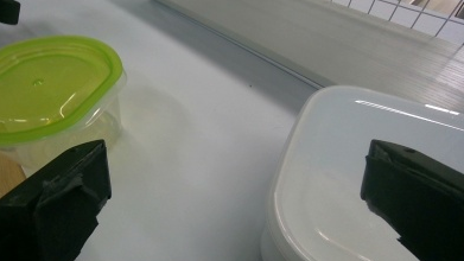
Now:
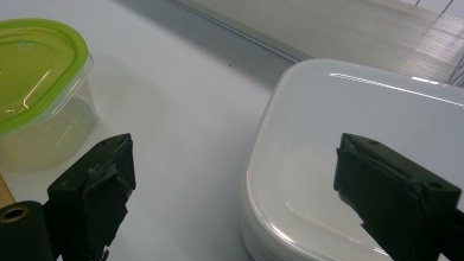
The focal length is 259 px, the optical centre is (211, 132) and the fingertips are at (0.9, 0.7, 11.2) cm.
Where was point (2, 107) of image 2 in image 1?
[38, 115]
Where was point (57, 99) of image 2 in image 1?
[91, 110]
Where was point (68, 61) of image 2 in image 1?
[103, 76]
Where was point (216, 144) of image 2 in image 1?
[235, 163]
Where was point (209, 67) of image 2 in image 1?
[231, 87]
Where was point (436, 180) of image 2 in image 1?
out of view
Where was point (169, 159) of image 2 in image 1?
[187, 175]
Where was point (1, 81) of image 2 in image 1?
[40, 91]
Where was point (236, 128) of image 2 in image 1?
[256, 148]
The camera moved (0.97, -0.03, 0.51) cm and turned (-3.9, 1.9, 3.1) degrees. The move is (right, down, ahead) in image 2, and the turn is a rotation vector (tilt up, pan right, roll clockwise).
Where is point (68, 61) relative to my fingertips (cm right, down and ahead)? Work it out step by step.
In image 1: (103, 76)
Lens distortion: small
Corrected for the turn = (103, 76) rotated by (3.9, -1.9, -3.1) degrees = (87, 63)
Parallax in x = 87 - 68 = 19 px
Pixels from centre = 87 - 211 = -124 px
Depth = (focal length * move right - pixels from centre * move ahead) / parallax = (259 * 0.97 - (-124) * 0.51) / 19 = (251.23 - (-63.24)) / 19 = 314.47 / 19 = 16.6 cm
Right of the camera = (x - centre x) * depth / focal length = (68 - 211) * 16.6 / 259 = -9.2 cm
Down from the camera = (y - centre y) * depth / focal length = (61 - 132) * 16.6 / 259 = -4.6 cm
From the fingertips = (right, down, depth) - fingertips = (-9.2, -4.6, 16.6) - (0.9, 0.7, 11.2) = (-10.1, -5.3, 5.4) cm
Is that point where the fingertips would close? no
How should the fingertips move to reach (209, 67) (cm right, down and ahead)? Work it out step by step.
In image 1: (231, 87)
Lens distortion: small, but there's too little parallax to triangulate reliably
Depth by eye ~ 24.5 cm
Right of the camera = (x - centre x) * depth / focal length = (209 - 211) * 24.5 / 259 = -0.2 cm
Down from the camera = (y - centre y) * depth / focal length = (67 - 132) * 24.5 / 259 = -6.1 cm
From the fingertips = (right, down, depth) - fingertips = (-0.2, -6.1, 24.5) - (0.9, 0.7, 11.2) = (-1.1, -6.8, 13.3) cm
Is that point where the fingertips would close? no
